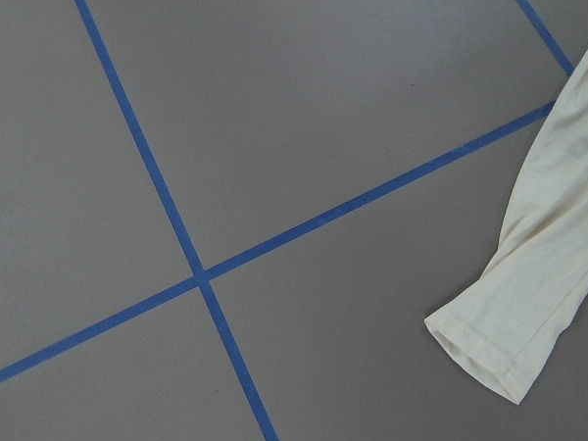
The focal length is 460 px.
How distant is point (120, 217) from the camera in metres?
0.41

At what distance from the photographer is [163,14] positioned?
0.46 m

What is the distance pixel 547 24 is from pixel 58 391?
0.56m

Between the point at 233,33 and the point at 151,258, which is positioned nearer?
the point at 151,258

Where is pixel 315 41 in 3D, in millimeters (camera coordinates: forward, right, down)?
(446, 21, -175)

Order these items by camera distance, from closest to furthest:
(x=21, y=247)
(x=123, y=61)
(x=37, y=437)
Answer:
(x=37, y=437), (x=21, y=247), (x=123, y=61)

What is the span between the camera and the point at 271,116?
431mm

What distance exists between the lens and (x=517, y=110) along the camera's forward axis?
1.393ft

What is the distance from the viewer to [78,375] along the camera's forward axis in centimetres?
38.5

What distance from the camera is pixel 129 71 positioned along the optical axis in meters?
0.45

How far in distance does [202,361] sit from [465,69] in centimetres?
36.1

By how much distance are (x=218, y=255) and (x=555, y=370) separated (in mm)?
300

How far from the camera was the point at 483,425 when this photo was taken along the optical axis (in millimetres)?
368

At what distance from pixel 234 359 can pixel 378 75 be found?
0.29 meters

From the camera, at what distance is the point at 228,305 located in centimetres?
39.5

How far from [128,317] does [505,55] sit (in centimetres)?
42.5

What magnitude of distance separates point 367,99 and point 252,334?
241mm

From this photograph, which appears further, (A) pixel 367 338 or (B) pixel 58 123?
(B) pixel 58 123

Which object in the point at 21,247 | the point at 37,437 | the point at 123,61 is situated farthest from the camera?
the point at 123,61

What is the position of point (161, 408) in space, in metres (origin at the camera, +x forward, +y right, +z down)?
(0.378, -0.110, 0.155)

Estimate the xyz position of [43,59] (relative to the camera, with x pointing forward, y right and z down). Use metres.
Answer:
(0.451, -0.248, -0.160)

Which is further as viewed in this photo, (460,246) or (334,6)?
(334,6)

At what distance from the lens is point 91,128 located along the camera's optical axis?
1.423 ft
